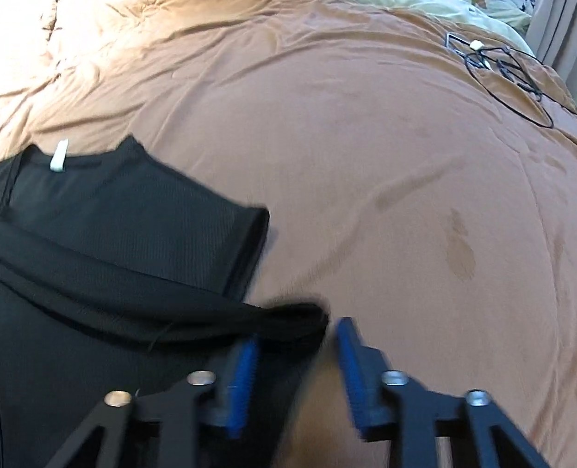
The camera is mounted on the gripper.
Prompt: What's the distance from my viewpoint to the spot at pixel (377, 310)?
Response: 14.8 cm.

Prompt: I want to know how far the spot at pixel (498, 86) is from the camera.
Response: 33.5 cm.

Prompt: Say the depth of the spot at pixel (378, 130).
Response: 23.9 cm.

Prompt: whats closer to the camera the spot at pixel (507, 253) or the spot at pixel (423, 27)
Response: The spot at pixel (507, 253).

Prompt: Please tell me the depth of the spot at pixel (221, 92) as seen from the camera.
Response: 27.6 cm.

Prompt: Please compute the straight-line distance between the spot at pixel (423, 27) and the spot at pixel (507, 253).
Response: 53.6 cm.

